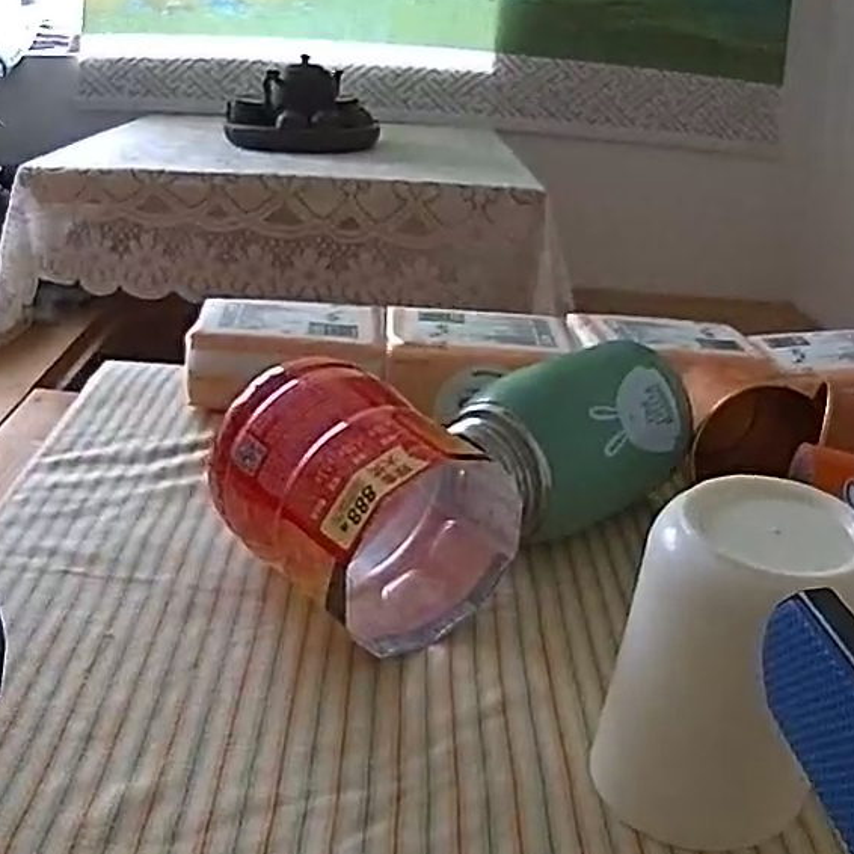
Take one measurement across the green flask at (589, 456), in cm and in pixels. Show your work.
Actual span ≈ 7.3 cm
Opposite edges: (543, 363), (617, 513)
Apparent span = √((617 - 543)² + (513 - 363)²) = 167 px
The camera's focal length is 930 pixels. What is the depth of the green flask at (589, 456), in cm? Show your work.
Depth = focal length × actual span / apparent span = 930 × 7.3 / 167 = 40.7 cm
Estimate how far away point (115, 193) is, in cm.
118.4
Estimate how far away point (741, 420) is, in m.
0.42
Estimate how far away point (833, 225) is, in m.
1.75
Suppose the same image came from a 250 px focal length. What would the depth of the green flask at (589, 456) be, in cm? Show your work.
Depth = focal length × actual span / apparent span = 250 × 7.3 / 167 = 10.9 cm
